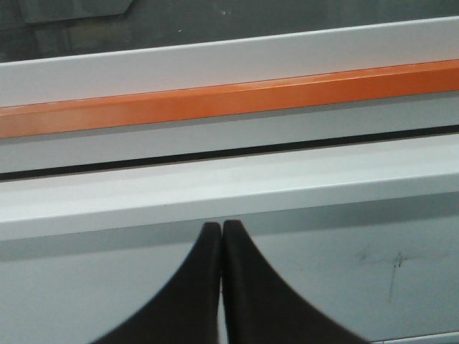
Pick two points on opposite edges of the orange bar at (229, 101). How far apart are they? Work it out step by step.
Actual size ~ 2.7 cm
Edges: (227, 84), (231, 114)
Size in the image = sqrt((231 - 227)**2 + (114 - 84)**2) = 30 px
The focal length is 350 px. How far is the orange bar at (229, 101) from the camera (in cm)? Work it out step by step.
Distance from the camera = focal length * actual size / size in the image = 350 * 2.7 / 30 = 31.5 cm
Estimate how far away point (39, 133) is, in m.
0.296
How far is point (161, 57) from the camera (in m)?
0.298
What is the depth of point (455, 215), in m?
0.320
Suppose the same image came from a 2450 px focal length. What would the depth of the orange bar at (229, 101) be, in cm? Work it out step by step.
Distance from the camera = focal length * actual size / size in the image = 2450 * 2.7 / 30 = 220.5 cm
